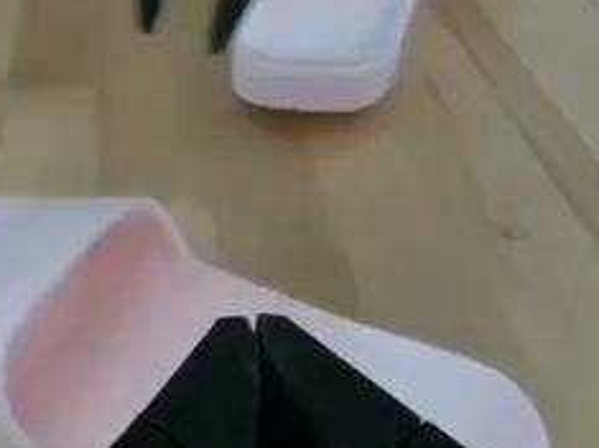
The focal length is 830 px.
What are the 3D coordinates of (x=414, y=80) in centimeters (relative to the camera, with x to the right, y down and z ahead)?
(5.5, -7.1, 41.9)

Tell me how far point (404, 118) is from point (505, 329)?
130 millimetres

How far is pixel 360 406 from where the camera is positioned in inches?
3.12

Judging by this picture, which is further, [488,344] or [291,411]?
[488,344]

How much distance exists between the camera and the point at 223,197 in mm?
350

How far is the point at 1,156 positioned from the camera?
1.217 feet

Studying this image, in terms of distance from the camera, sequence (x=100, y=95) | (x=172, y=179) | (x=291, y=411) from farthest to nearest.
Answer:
(x=100, y=95) → (x=172, y=179) → (x=291, y=411)

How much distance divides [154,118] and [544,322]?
0.20 m

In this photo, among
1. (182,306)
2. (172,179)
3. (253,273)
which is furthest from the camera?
(172,179)

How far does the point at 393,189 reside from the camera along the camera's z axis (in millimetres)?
356

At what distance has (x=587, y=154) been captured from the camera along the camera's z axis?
0.38m

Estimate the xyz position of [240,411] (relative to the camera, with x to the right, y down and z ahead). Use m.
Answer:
(-0.006, 0.017, 0.077)

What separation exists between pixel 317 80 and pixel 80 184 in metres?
0.12

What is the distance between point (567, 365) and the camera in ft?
0.94

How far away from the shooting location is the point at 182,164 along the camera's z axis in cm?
36.7

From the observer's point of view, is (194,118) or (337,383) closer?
(337,383)

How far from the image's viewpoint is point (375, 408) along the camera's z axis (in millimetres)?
79

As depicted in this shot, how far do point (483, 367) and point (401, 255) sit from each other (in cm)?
6.9

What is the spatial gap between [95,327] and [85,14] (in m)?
0.27

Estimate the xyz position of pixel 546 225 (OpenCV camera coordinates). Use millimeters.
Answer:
(95, 0, 340)

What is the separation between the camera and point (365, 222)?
1.112 feet

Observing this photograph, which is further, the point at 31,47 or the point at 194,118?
the point at 31,47

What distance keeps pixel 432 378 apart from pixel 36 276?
0.414 feet
